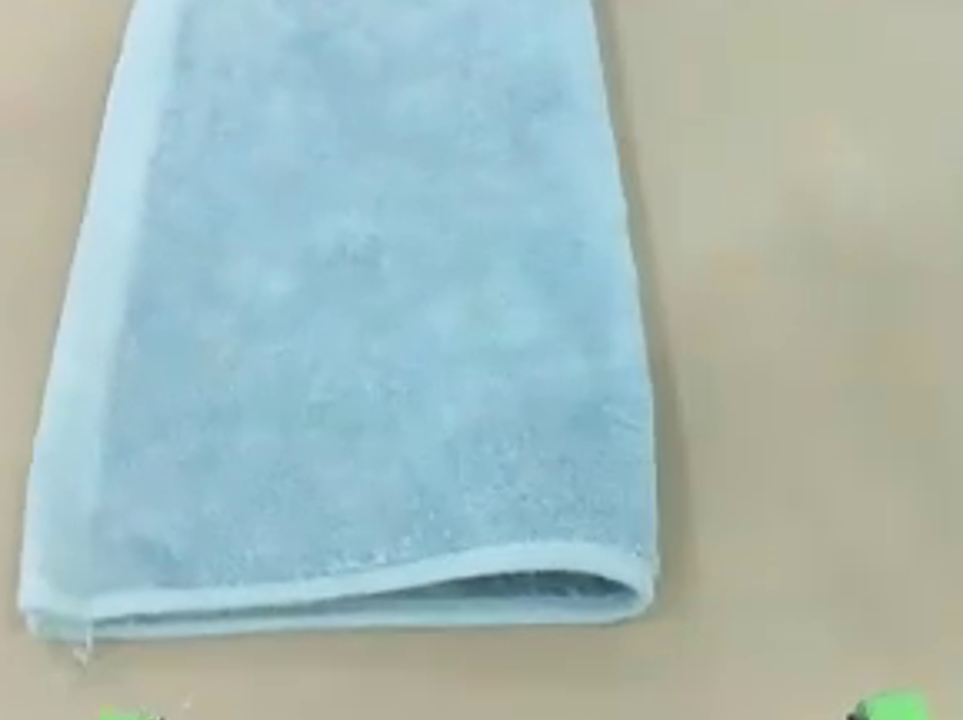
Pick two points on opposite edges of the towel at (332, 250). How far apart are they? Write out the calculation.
Physical size ≈ 18.0 cm
Endpoints: (74, 261), (627, 239)
Size in the image = √((627 - 74)² + (261 - 239)²) = 553 px
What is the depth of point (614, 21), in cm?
46.2
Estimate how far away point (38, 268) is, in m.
0.377
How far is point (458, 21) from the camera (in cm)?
45.3
